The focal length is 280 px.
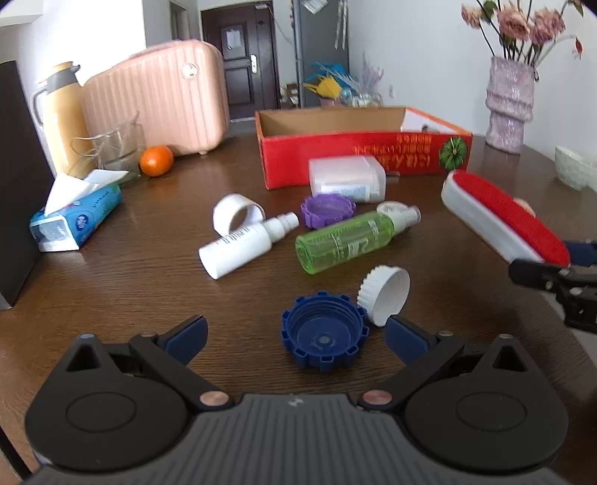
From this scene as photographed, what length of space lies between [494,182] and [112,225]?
1.935ft

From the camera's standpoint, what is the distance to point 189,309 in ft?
0.673

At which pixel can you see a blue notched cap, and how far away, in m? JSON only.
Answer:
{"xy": [325, 336], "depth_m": 0.173}

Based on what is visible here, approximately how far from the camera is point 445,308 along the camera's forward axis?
0.619 ft

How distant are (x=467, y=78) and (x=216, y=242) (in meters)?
1.219

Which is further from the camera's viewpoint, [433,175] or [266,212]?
[433,175]

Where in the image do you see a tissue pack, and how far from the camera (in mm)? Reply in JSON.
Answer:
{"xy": [75, 220], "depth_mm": 272}

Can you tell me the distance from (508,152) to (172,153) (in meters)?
0.760

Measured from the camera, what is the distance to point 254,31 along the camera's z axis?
3.399m

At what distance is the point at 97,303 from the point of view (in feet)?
0.691

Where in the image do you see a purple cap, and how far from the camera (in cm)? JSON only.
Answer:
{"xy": [327, 210], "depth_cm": 27.5}

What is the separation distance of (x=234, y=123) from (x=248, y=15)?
191.0 centimetres

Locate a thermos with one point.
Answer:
(65, 119)

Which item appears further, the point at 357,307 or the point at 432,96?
the point at 432,96

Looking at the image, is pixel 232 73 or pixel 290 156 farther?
pixel 232 73

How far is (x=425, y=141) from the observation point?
13.45 inches

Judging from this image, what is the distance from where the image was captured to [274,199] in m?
0.341

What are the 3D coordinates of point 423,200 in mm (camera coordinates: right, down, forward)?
(158, -61, 320)

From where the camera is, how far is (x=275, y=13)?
321.0 cm

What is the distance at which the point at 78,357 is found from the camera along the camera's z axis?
0.066m

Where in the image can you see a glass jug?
[119,149]

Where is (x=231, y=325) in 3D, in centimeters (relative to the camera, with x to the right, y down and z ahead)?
(-4.7, 5.5, 19.2)

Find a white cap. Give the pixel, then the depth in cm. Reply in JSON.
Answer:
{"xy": [384, 295], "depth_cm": 17.3}
